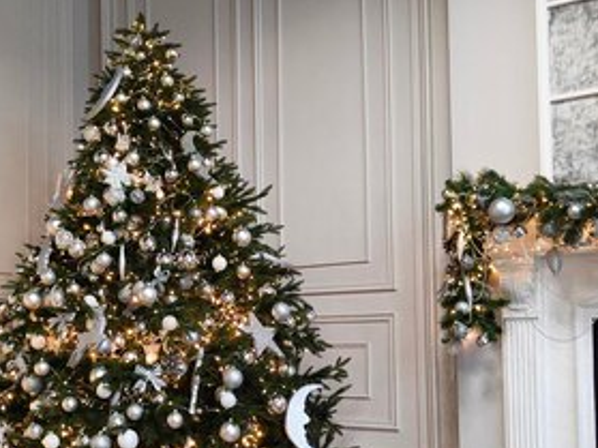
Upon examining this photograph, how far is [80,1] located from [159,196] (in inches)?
91.9

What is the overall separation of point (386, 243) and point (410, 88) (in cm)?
72

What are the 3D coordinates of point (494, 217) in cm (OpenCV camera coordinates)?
(74, -2, 369)

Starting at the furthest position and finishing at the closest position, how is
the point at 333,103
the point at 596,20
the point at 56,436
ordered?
1. the point at 333,103
2. the point at 596,20
3. the point at 56,436

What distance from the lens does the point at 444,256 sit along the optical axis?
13.8 feet

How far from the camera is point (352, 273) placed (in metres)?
4.49

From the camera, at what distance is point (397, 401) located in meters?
4.29

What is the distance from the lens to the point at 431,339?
4221 mm

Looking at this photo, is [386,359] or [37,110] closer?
[386,359]

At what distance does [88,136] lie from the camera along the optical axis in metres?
3.74

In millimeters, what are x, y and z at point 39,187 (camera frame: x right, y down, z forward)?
(-1448, -204, 5103)

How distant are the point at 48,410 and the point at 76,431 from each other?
0.48 feet

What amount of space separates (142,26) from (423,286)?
1684 mm

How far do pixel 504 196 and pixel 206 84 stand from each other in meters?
2.01

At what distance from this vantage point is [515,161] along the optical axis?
13.0ft

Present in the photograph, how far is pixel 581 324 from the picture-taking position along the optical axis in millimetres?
3745

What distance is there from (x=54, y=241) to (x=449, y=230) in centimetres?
163

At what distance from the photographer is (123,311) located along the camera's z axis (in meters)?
3.59

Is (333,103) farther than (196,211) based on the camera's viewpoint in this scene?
Yes

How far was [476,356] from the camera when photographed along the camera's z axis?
396cm

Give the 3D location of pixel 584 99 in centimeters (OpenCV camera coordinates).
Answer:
(111, -48, 385)

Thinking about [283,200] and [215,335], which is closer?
[215,335]

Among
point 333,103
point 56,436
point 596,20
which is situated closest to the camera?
point 56,436
